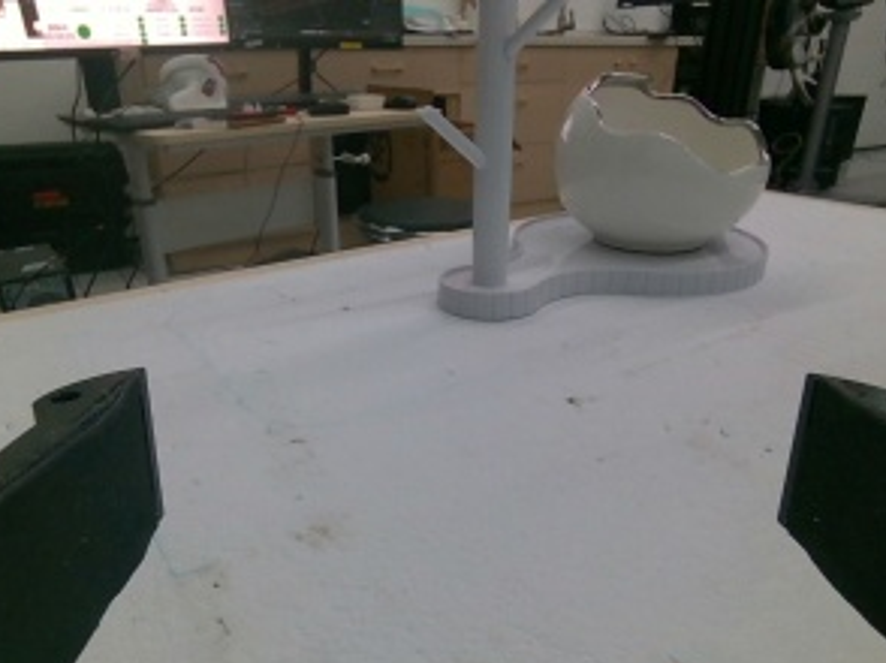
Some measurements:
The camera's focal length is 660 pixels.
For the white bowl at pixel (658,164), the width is 4.8 inches.
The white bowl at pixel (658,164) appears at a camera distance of 14.8 inches.
